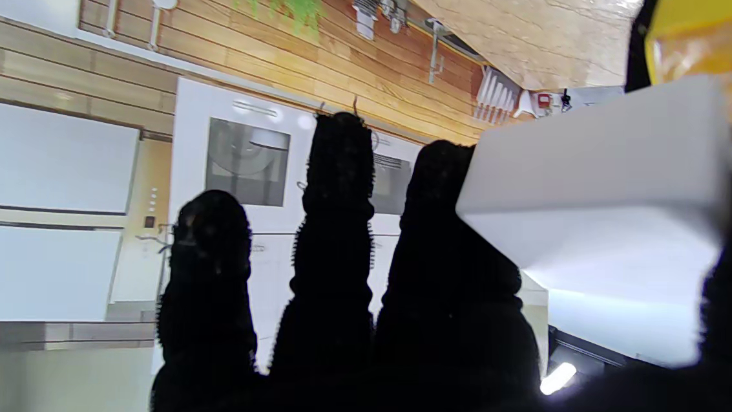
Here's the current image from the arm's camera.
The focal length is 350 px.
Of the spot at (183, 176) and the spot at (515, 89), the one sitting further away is the spot at (515, 89).
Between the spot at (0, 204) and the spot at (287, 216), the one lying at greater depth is the spot at (287, 216).
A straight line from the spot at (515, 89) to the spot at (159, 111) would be eighty-nine centimetres long.
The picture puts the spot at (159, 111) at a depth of forty-six centimetres.
